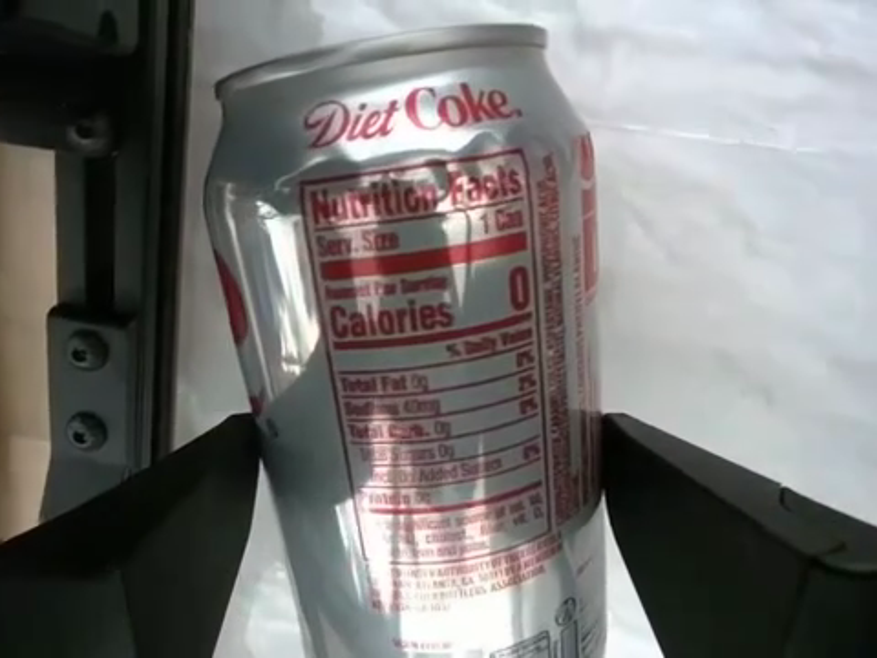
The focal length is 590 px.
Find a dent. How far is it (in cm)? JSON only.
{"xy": [253, 318], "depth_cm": 8.6}
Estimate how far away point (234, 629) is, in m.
0.18
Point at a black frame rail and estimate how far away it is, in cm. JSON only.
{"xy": [112, 275], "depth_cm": 12.5}
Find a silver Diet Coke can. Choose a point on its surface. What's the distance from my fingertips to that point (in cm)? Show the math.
Where the fingertips would meet: at (418, 439), depth: about 11.0 cm
Silver Diet Coke can: at (413, 348), depth: about 7.9 cm
Ahead = object depth - fingertip depth = 7.9 - 11.0 = -3.1 cm
Right of the fingertips: about -0.3 cm
Down from the fingertips: about -1.7 cm
Straight-line distance = sqrt(ahead^2 + right^2 + down^2) = sqrt((-3.1)^2 + (-0.3)^2 + (-1.7)^2) = 3.5 cm
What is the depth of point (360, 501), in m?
0.09
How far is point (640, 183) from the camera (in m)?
0.13
